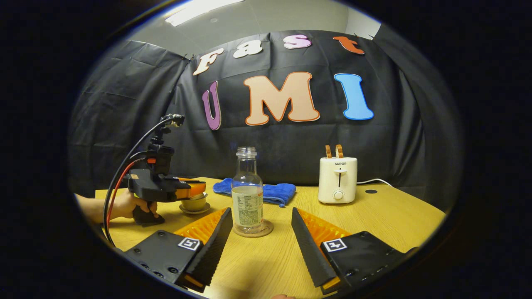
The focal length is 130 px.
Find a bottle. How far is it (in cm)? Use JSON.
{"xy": [246, 185], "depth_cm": 26.3}
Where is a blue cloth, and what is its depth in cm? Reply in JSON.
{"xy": [277, 193], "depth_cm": 48.6}
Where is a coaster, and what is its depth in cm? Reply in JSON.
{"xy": [268, 225], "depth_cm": 30.3}
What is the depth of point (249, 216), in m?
0.259
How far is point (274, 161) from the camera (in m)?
0.723
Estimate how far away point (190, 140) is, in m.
0.807
